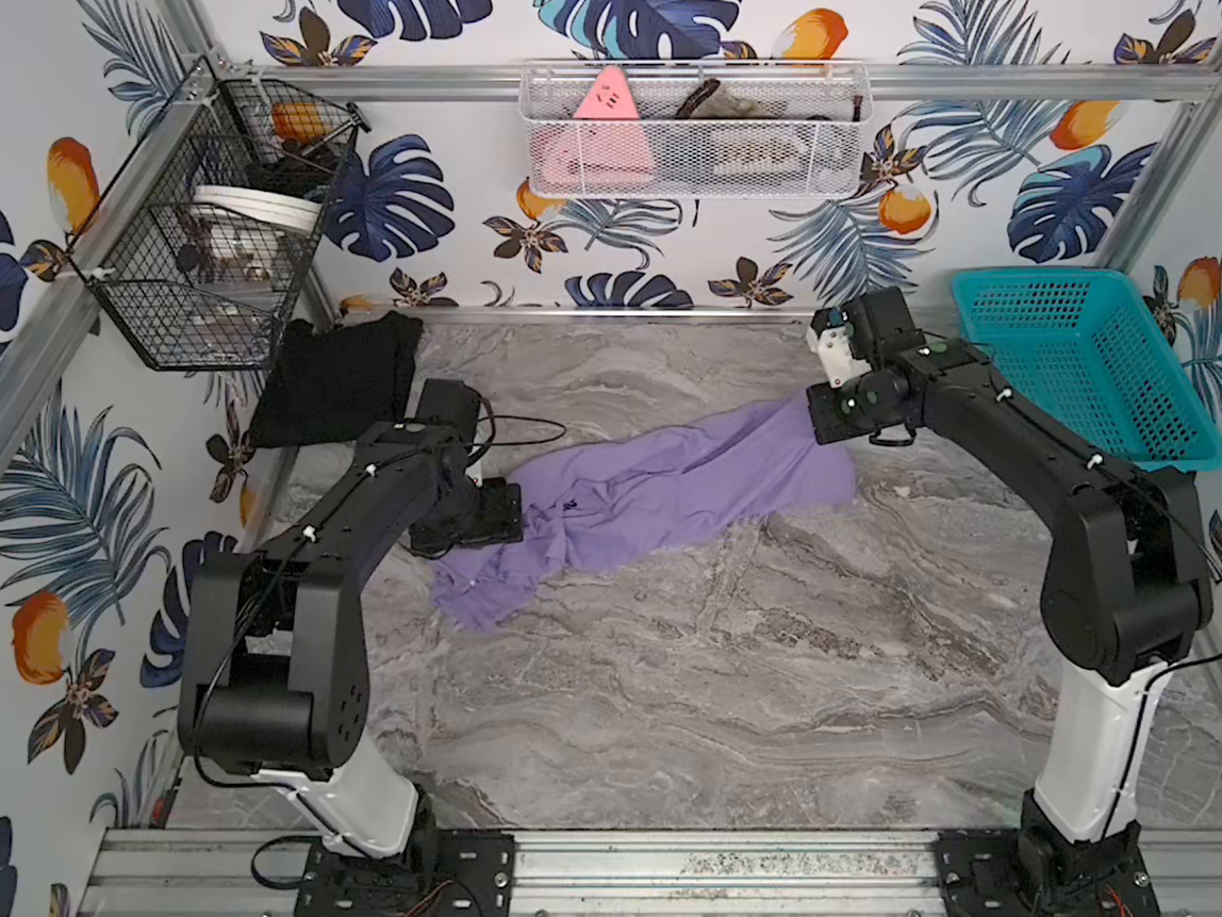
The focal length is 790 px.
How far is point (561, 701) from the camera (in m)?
0.88
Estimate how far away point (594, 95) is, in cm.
90.3
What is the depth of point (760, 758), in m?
0.84
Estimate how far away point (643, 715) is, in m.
0.86
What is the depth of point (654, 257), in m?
1.20
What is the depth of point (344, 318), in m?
1.27
